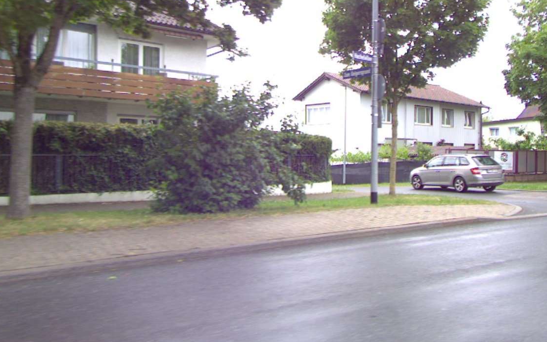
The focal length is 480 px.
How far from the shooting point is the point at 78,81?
15.6 metres

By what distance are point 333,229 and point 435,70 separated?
8490 mm

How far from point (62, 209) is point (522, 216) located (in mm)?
9102

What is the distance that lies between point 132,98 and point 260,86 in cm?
829

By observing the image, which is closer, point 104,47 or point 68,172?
point 68,172

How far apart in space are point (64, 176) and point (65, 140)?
0.92 meters

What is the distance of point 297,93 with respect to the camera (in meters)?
40.2

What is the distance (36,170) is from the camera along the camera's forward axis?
1244cm

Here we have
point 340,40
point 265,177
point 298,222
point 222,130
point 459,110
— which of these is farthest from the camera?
point 459,110

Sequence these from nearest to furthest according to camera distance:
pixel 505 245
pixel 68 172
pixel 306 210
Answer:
pixel 505 245, pixel 306 210, pixel 68 172

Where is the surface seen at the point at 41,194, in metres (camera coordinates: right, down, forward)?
(-5.86, 0.56, 12.13)

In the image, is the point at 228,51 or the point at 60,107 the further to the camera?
the point at 60,107

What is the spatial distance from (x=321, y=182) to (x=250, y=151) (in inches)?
338

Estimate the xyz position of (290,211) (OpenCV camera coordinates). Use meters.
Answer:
(0.31, 0.69, 8.77)

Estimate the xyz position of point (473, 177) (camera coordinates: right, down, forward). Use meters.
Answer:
(7.41, 0.23, 18.04)

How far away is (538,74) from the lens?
2215 centimetres

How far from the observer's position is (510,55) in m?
21.5

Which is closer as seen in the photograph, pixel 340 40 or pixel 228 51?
pixel 228 51

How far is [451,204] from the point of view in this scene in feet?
35.0

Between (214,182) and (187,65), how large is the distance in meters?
11.5

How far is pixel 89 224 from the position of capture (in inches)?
284

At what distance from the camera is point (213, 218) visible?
808 cm

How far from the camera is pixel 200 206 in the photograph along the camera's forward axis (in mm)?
9589
